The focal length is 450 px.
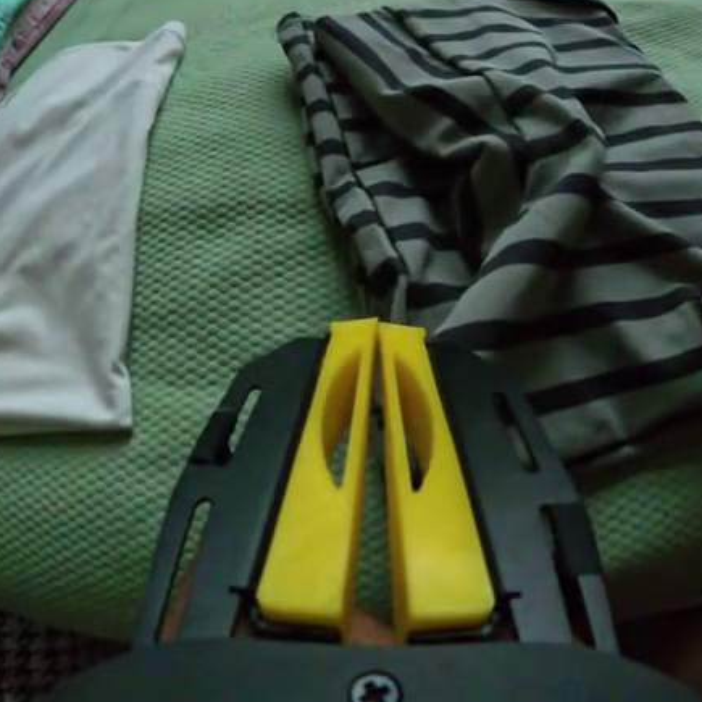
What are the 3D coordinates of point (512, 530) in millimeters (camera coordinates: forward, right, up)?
(70, 27, -31)

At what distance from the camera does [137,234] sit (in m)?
0.245

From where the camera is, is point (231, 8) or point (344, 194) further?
point (231, 8)

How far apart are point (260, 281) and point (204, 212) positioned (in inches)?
2.32

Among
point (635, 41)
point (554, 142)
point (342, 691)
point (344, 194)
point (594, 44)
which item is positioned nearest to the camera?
point (342, 691)

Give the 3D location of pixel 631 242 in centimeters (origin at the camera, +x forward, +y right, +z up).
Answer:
(19.1, 13.6, 5.3)

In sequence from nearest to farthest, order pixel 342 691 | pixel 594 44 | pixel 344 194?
1. pixel 342 691
2. pixel 344 194
3. pixel 594 44

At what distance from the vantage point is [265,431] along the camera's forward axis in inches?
3.53

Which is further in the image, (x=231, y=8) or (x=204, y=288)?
(x=231, y=8)

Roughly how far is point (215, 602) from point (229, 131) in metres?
0.275

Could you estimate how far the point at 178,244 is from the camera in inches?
9.44

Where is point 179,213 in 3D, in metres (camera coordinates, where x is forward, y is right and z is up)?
(0.245, -0.099, 0.079)

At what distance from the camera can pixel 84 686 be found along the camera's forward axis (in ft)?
0.149

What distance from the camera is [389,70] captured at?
22.3 cm

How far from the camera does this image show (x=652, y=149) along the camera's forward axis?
0.217 meters

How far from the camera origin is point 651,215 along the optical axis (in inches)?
7.86

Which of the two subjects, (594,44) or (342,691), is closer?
(342,691)

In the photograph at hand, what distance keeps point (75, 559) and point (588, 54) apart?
17.51 inches

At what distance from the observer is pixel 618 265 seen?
0.624 feet

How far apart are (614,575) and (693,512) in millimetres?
50

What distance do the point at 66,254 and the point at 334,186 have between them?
0.164m

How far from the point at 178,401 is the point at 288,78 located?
227 millimetres

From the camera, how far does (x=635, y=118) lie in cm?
23.1
